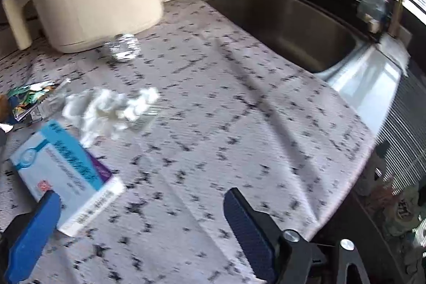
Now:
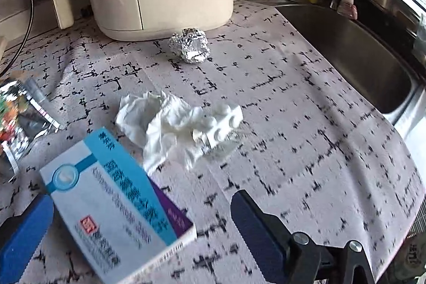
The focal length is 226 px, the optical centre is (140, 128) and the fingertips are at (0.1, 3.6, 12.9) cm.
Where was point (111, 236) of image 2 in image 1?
[59, 190]
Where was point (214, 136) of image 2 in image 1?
[133, 113]
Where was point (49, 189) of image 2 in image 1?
[17, 168]
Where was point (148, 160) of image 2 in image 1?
[84, 137]
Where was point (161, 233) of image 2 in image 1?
[92, 183]
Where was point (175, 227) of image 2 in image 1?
[102, 177]
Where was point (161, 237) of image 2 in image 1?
[93, 185]
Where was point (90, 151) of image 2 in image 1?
[44, 137]
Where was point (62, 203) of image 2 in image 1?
[25, 175]
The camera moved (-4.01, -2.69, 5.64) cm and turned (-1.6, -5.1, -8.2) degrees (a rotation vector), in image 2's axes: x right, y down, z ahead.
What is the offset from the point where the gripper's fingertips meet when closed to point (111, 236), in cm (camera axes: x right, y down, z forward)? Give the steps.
In image 1: (59, 190)
Lens distortion: significant, but it mostly cancels in the depth
With the camera's turn undone = (59, 190) rotated by (1.6, 5.1, 8.2) degrees = (74, 171)
Shift in y = 171 - 236 = -65 px
Pixels from centre = 171 - 128 = 43 px
Depth = (focal length × move down - pixels from centre × move ahead) / shift = (226 × (-2.69) - 43 × 5.64) / (-65) = (-607.94 - 242.52) / (-65) = -850.46 / (-65) = 13.1 cm
Right of the camera ≈ -1.9 cm
Down from the camera ≈ 6.9 cm
From the fingertips = (right, down, depth) - fingertips = (-1.9, 6.9, 13.1) - (0.1, 3.6, 12.9) = (-2.0, 3.3, 0.2) cm
Between the fingers? no
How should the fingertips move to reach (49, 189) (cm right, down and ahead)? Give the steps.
In image 1: (17, 168)
Lens distortion: significant, but it mostly cancels in the depth
With the camera's turn undone = (17, 168) rotated by (1.6, 5.1, 8.2) degrees = (39, 144)
Shift in y = 144 - 189 = -45 px
Pixels from centre = 144 - 128 = 16 px
Depth = (focal length × move down - pixels from centre × move ahead) / shift = (226 × (-2.69) - 16 × 5.64) / (-45) = (-607.94 - 90.24) / (-45) = -698.18 / (-45) = 15.5 cm
Right of the camera ≈ -6.8 cm
Down from the camera ≈ 4.6 cm
From the fingertips = (right, down, depth) - fingertips = (-6.8, 4.6, 15.5) - (0.1, 3.6, 12.9) = (-6.9, 1.0, 2.6) cm
Between the fingers? no
